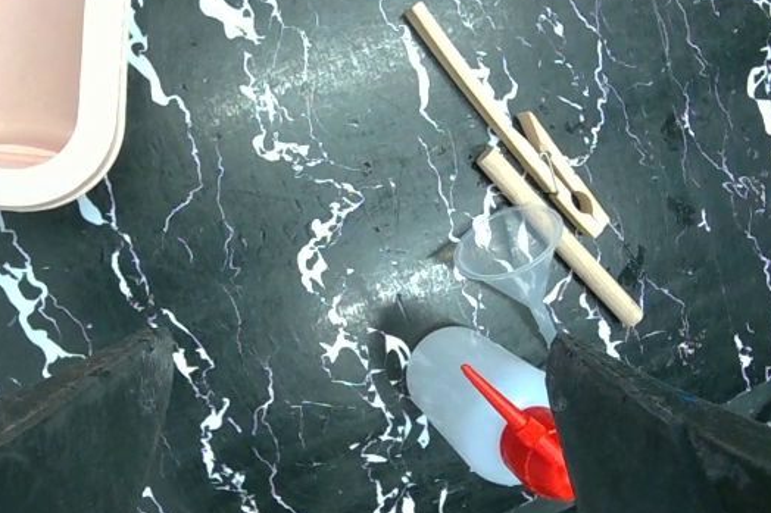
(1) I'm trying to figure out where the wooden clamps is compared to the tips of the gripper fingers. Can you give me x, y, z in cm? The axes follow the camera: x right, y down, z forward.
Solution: [9.9, -7.8, 23.1]
